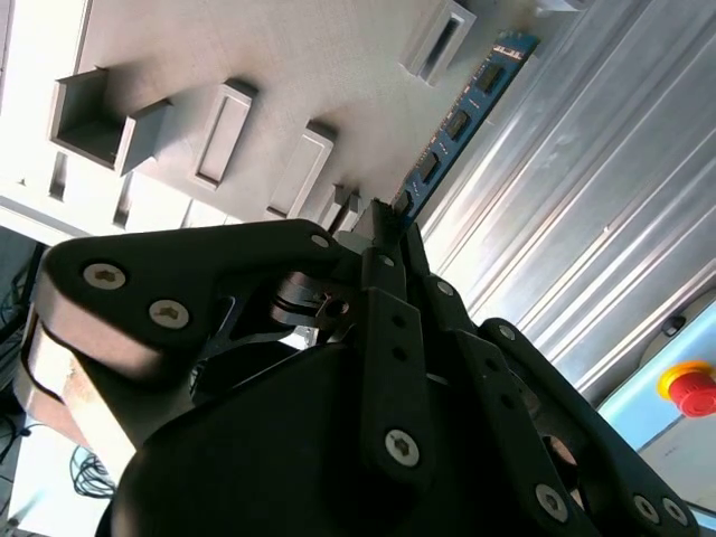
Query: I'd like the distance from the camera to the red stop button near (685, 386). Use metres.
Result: About 0.285 m from the camera.
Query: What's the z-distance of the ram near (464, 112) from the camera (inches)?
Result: I'd say 5.8 in.
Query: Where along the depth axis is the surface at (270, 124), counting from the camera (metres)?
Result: Estimated at 0.243 m.
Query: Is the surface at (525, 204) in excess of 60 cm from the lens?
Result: Nope
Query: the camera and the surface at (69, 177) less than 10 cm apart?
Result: Nope
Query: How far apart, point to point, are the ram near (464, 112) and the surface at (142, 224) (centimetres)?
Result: ~22.3 cm
